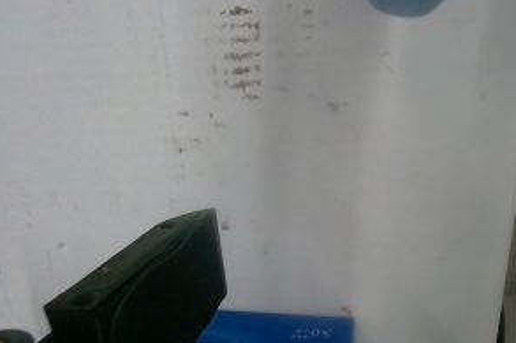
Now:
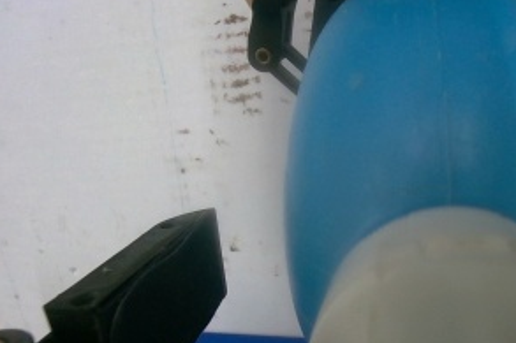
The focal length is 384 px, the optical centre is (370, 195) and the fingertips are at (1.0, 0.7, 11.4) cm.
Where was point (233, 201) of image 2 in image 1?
[228, 181]
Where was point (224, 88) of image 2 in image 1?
[225, 75]
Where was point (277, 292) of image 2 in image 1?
[266, 270]
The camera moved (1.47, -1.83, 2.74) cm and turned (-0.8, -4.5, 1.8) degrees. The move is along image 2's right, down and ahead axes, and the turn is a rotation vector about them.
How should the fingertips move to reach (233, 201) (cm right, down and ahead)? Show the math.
Match in image 1: (228, 181)
Lens distortion: small
Corrected for the turn = (228, 181) rotated by (0.8, 4.5, -1.8) degrees = (261, 180)
Disparity in x = 261 - 233 = 28 px
Pixels from centre = 261 - 370 = -109 px
Depth = (focal length × move right - pixels from centre × move ahead) / disparity = (384 × 1.47 - (-109) × 2.74) / 28 = (564.48 - (-298.66)) / 28 = 863.14 / 28 = 30.8 cm
Right of the camera = (x - centre x) × depth / focal length = (233 - 370) × 30.8 / 384 = -11.0 cm
Down from the camera = (y - centre y) × depth / focal length = (201 - 195) × 30.8 / 384 = 0.5 cm
Offset = (right, down, depth) - fingertips = (-11.0, 0.5, 30.8) - (1.0, 0.7, 11.4) = (-12.0, -0.2, 19.4) cm
Between the fingers? no
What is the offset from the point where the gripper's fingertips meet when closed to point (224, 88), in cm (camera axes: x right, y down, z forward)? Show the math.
Match in image 1: (225, 75)
Lens distortion: small
Corrected for the turn = (225, 75) rotated by (0.8, 4.5, -1.8) degrees = (254, 76)
Disparity in x = 254 - 224 = 30 px
Pixels from centre = 254 - 370 = -116 px
Depth = (focal length × move right - pixels from centre × move ahead) / disparity = (384 × 1.47 - (-116) × 2.74) / 30 = (564.48 - (-317.84)) / 30 = 882.32 / 30 = 29.4 cm
Right of the camera ≈ -11.3 cm
Down from the camera ≈ -8.3 cm
Offset = (right, down, depth) - fingertips = (-11.3, -8.3, 29.4) - (1.0, 0.7, 11.4) = (-12.3, -9.0, 18.0) cm
Between the fingers? no
